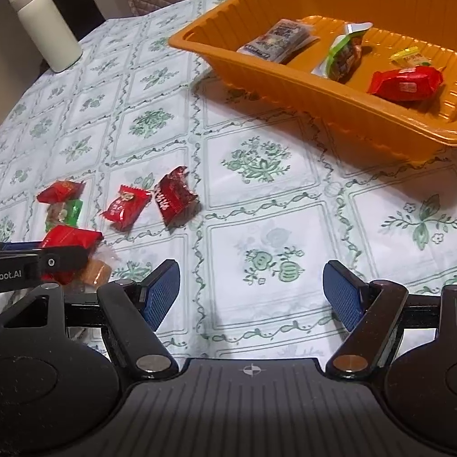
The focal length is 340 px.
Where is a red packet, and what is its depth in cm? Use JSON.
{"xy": [123, 211], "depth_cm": 25.1}
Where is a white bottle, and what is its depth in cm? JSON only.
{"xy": [39, 14], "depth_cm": 42.7}
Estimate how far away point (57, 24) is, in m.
0.464
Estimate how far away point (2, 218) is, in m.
0.322
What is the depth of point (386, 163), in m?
0.229
